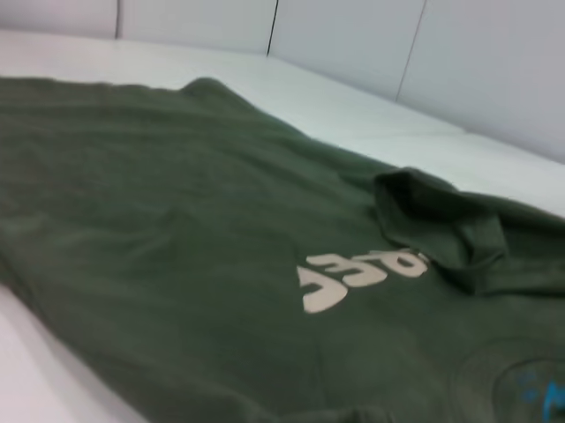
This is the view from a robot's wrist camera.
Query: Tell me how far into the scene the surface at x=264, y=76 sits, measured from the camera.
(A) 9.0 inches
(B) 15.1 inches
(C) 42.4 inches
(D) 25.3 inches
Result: C
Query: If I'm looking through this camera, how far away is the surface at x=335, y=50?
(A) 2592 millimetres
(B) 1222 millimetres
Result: B
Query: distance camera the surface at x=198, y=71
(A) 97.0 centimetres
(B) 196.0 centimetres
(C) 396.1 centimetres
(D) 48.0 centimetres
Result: A
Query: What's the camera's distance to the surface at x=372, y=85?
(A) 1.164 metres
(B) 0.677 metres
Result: A
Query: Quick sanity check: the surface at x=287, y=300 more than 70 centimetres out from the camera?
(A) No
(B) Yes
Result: A
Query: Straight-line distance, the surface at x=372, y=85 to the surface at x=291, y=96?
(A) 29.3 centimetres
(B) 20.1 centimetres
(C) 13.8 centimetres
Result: A
